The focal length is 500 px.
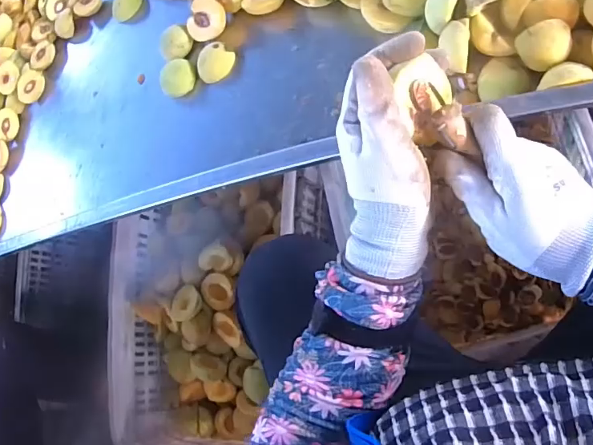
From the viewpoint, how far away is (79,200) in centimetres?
72.0

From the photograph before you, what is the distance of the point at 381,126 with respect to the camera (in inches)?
11.16

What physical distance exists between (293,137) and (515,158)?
1.024 feet

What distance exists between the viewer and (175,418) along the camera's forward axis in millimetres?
860

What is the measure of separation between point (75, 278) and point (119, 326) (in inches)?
15.32

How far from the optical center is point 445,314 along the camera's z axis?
677 millimetres

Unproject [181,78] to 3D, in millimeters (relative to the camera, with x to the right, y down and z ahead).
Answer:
(-164, -190, 638)

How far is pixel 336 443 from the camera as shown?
13.21 inches

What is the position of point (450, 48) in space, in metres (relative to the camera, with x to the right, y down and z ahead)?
(0.145, -0.173, 0.449)

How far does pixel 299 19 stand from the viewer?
1.983 ft

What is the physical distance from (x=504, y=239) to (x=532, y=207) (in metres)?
0.027

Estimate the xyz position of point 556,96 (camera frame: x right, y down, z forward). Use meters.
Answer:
(0.238, -0.121, 0.404)

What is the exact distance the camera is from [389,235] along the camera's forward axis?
311 mm

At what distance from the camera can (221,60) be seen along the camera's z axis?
0.608 m

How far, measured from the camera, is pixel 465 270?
25.88 inches

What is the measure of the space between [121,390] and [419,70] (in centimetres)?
73.4

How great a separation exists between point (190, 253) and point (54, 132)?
32.7cm

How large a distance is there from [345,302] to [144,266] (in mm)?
641
